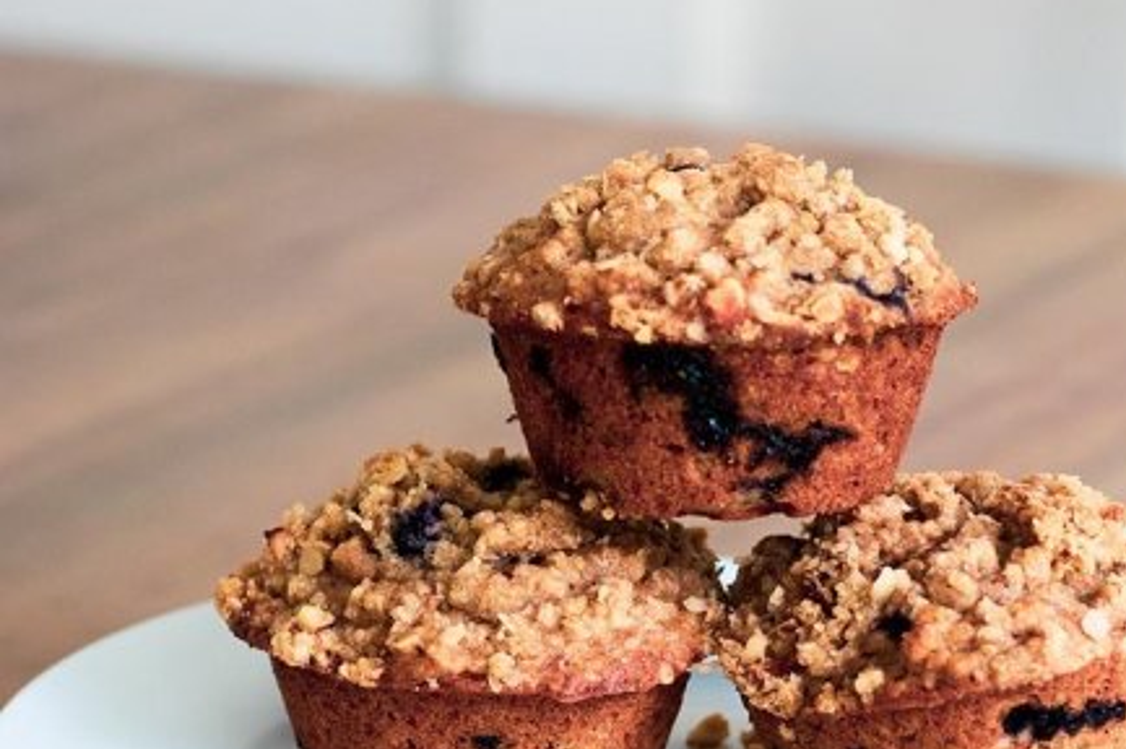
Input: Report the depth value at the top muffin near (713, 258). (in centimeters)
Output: 65.1 centimeters
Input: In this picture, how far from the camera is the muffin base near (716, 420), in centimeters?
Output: 66.0 centimeters
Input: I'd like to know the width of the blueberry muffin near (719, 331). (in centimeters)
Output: 7.2 centimeters
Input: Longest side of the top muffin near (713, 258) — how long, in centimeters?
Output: 7.4 centimeters
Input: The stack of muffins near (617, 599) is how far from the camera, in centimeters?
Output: 66.7 centimeters
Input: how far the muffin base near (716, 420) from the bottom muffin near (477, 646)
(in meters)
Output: 0.049 meters
